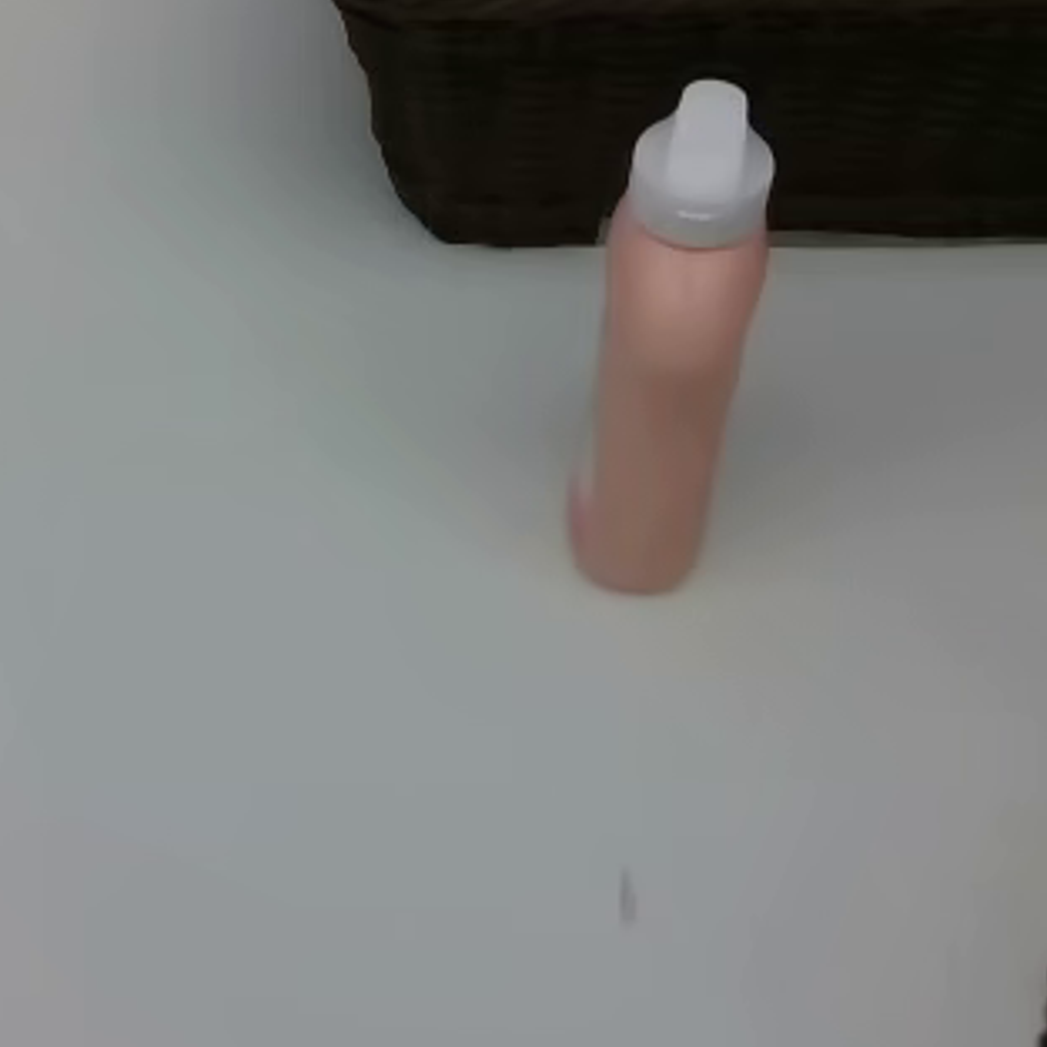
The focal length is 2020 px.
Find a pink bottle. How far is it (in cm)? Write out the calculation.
Location: (687, 229)
Edges: (604, 325), (742, 348)
Apparent size = √((742 - 604)² + (348 - 325)²) = 140 px
Real size ≈ 2.8 cm
Depth = focal length · real size / apparent size = 2020 · 2.8 / 140 = 40.4 cm
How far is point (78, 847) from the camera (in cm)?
42.2
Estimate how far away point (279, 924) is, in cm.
41.0
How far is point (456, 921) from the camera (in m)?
0.410
